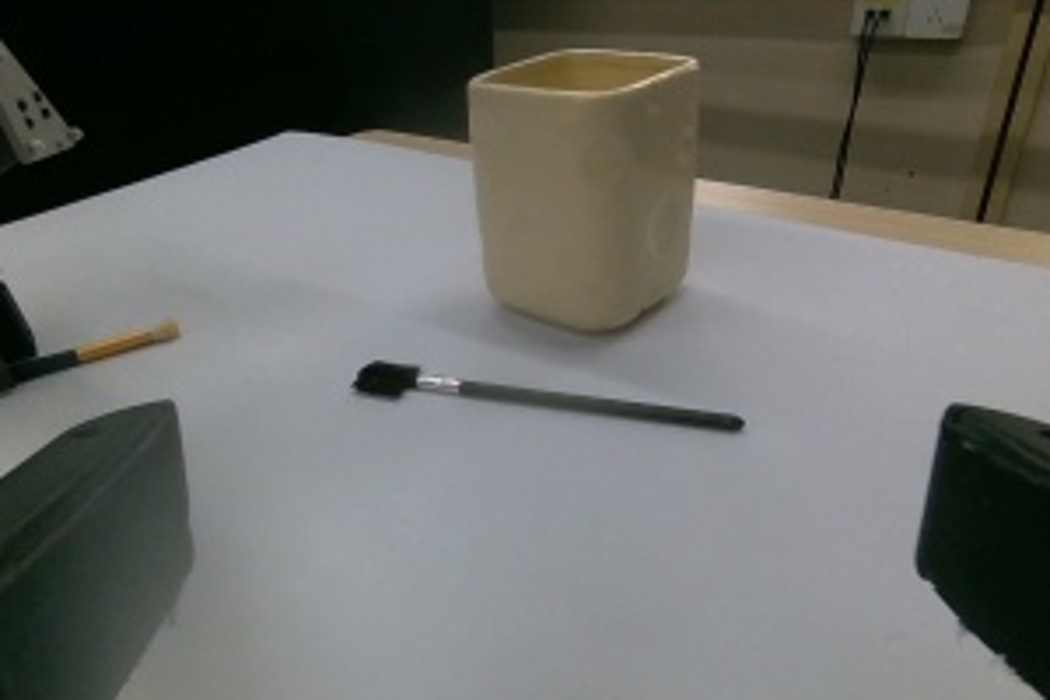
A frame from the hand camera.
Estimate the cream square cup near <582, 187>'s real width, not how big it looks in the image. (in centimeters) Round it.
Roughly 10 centimeters.
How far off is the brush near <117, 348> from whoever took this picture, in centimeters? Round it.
Around 38 centimeters.
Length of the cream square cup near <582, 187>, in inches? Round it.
I'd guess 5 inches.
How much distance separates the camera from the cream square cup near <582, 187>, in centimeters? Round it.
The camera is 31 centimeters from the cream square cup near <582, 187>.
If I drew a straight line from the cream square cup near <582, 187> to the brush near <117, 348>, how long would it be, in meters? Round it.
Roughly 0.24 meters.
